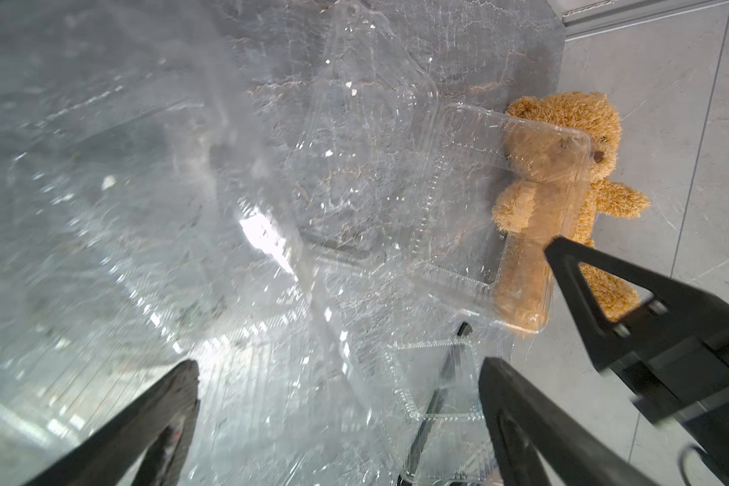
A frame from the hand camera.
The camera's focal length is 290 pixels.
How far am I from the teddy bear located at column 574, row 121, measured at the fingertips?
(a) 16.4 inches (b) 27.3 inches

(a)

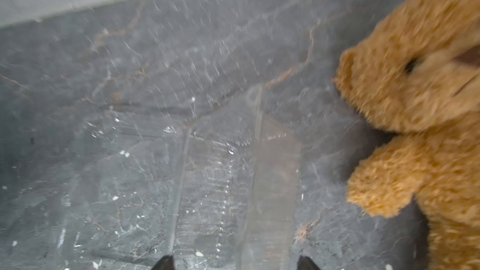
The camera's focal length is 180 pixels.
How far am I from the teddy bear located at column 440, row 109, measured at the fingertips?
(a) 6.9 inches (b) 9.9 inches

(a)

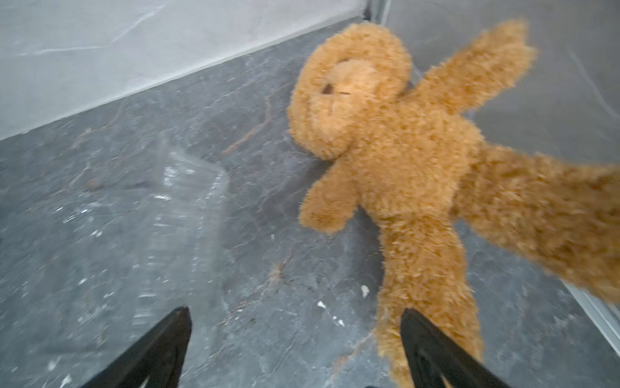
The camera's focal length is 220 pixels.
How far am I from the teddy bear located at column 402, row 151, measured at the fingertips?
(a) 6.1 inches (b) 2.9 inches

(a)

